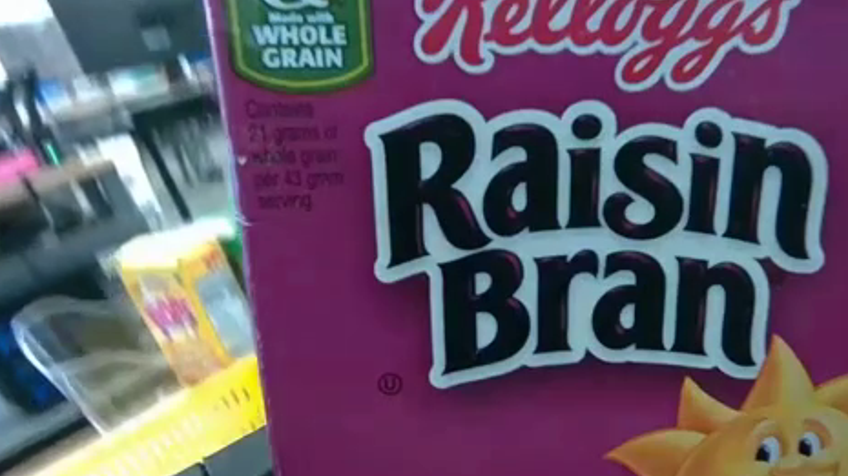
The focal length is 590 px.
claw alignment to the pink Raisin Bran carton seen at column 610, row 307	2mm right; 35mm up.
